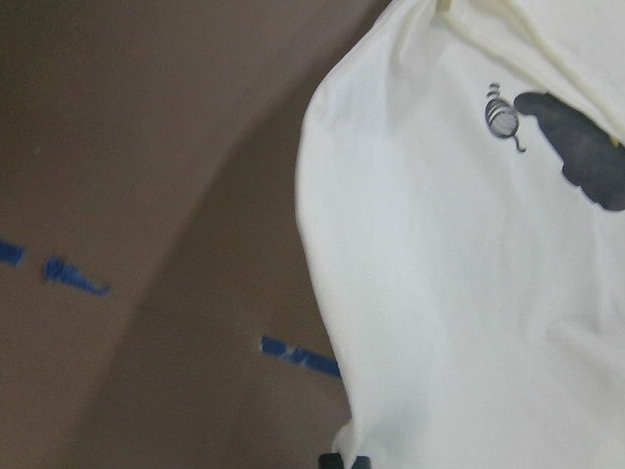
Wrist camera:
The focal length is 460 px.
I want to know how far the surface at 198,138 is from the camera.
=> Its depth is about 0.280 m.
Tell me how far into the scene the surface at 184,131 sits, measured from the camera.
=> 0.278 m from the camera.
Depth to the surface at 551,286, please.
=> About 0.342 m from the camera.
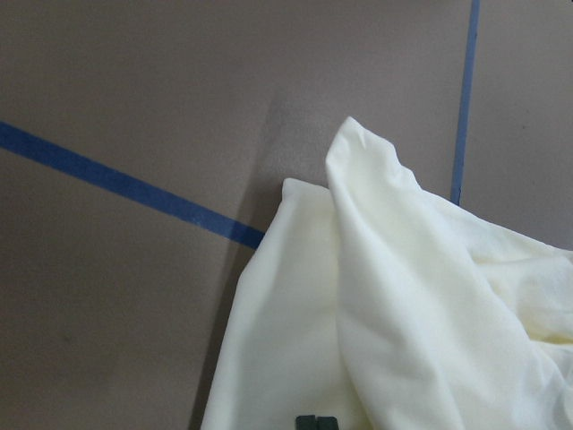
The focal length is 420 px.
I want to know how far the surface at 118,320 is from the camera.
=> Its depth is about 0.169 m.
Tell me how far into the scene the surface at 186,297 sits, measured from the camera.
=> 0.184 m from the camera.
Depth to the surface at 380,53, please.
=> About 0.283 m from the camera.
